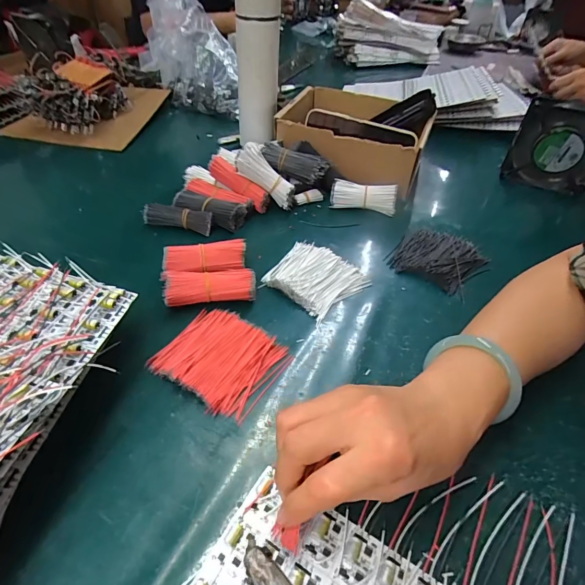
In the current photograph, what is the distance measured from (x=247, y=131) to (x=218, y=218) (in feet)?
1.095

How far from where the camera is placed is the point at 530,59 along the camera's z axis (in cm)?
127.9

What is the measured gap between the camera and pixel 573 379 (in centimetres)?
34.8

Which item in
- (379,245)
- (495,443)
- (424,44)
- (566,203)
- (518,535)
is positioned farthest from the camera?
(424,44)

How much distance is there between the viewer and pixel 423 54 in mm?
1101

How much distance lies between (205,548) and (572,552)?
0.779 feet

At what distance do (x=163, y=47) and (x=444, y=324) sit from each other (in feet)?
2.471

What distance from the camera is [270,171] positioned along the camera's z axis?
1.635 ft

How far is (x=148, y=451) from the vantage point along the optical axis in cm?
28.1

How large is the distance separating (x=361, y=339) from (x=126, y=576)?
0.254 metres

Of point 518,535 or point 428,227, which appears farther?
point 428,227

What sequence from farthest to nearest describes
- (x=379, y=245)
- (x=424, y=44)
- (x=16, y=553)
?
1. (x=424, y=44)
2. (x=379, y=245)
3. (x=16, y=553)

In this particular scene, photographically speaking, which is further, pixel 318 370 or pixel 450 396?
pixel 318 370

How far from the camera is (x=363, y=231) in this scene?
503 mm

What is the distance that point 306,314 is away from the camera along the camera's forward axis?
395mm

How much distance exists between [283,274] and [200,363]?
137 millimetres

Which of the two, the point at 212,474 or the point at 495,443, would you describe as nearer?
the point at 212,474

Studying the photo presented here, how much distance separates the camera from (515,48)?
126.8cm

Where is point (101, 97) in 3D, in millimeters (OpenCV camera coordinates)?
(-340, -345, 644)

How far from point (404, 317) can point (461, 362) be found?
115mm

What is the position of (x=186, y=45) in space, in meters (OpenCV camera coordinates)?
(-0.217, -0.505, 0.744)

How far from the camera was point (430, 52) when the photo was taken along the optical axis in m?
1.104

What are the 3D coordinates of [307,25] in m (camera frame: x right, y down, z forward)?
(0.062, -1.123, 1.545)
